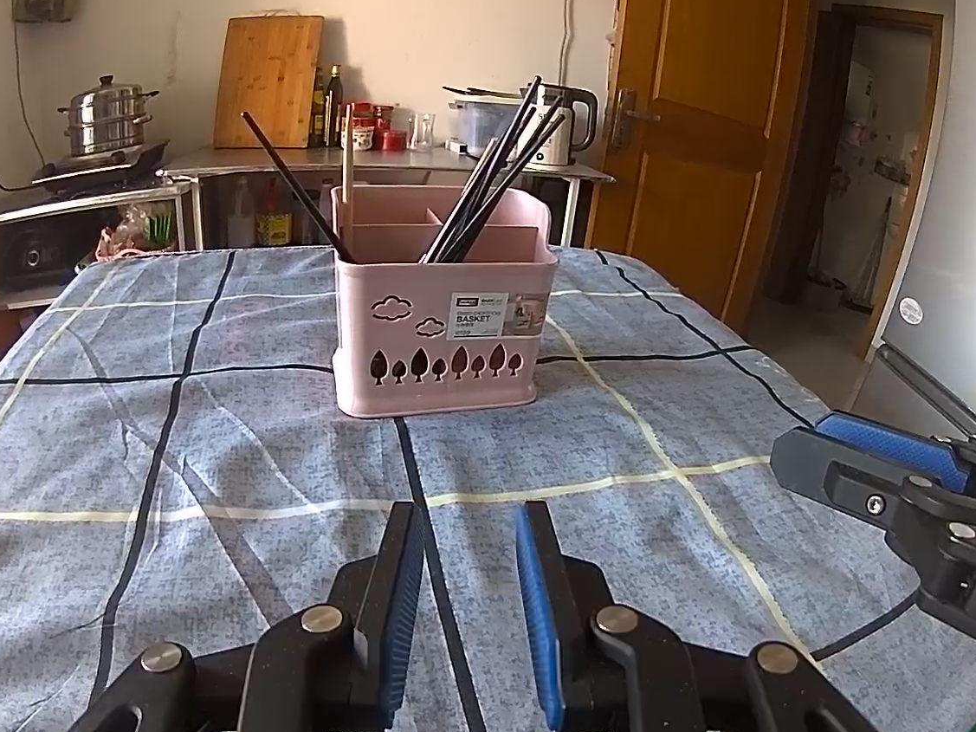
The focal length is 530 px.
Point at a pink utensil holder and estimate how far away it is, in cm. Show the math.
Location: (429, 338)
Opposite edges: (337, 300), (546, 305)
Size in pixels = sqrt((546 - 337)**2 + (305 - 300)**2) = 209 px
Actual size ~ 14.2 cm
Depth = focal length * actual size / size in pixels = 530 * 14.2 / 209 = 36.0 cm
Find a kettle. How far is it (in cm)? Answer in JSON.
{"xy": [565, 150], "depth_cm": 133.3}
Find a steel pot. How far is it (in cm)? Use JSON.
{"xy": [107, 119], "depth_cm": 105.7}
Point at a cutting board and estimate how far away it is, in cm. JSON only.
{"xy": [271, 52], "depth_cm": 132.8}
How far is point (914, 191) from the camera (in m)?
1.968
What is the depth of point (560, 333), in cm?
49.8
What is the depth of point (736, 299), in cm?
188.5
